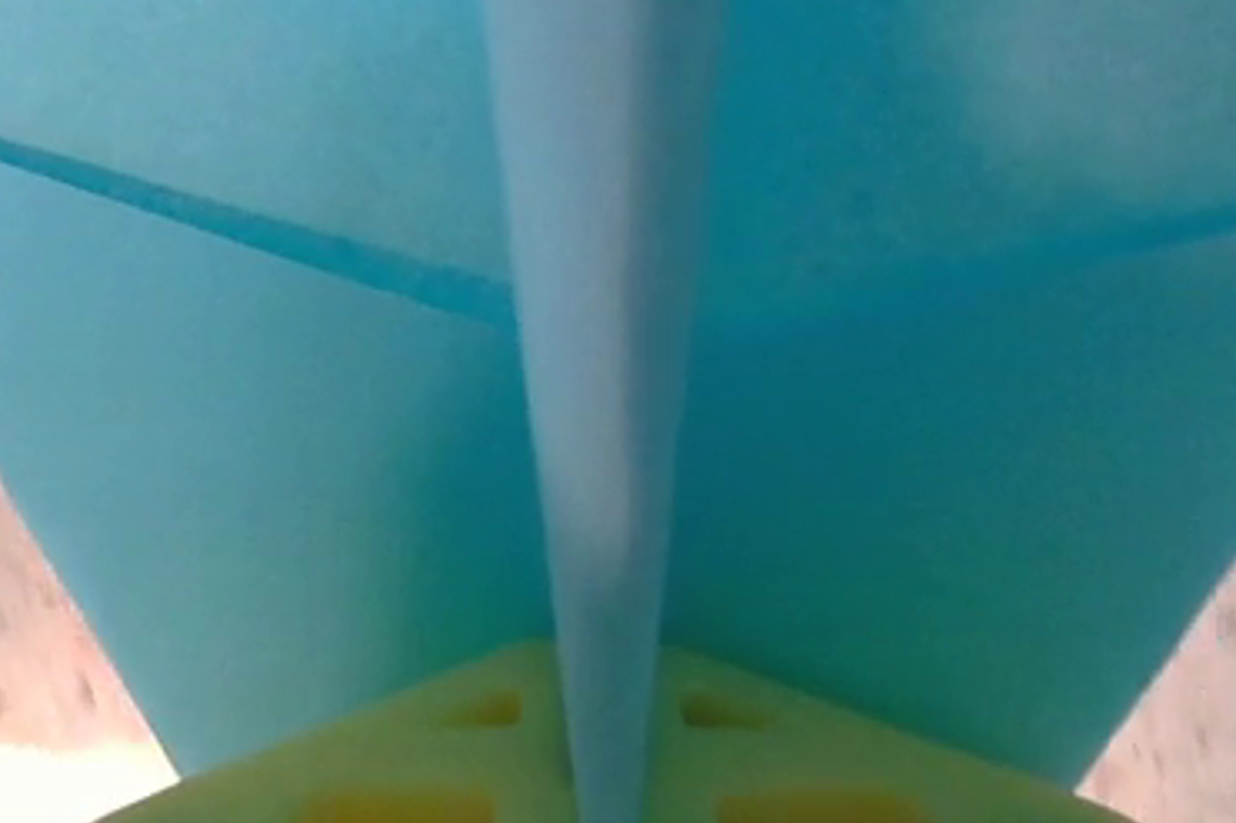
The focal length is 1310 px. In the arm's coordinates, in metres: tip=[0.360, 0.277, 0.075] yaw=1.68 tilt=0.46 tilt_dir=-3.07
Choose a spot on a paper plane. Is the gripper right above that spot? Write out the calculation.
Paper plane: pixel (178, 11)
Going straight down, the gripper lands at: (588, 511)
Error right in the picture: about -0.026 m
Error up in the picture: about 0.048 m
Picture right, in the arm's axes = (cos(yaw), sin(yaw)) = (cos(1.68), sin(1.68)) = (-0.109, 0.994)
Picture up, in the arm's axes = (-sin(yaw), cos(yaw)) = (-0.994, -0.109)
Move = error right * picture right + error up * picture up = -0.026 * (-0.109, 0.994) + 0.048 * (-0.994, -0.109) = (-0.045, -0.031) m
Target = tip + move = (0.360, 0.277) + (-0.045, -0.031) = (0.315, 0.246) m
Distance to move = sqrt((-0.045)^2 + (-0.031)^2) = 0.055 m
Lined up (within 0.02 m)? 0.055 >= 0.02, so no
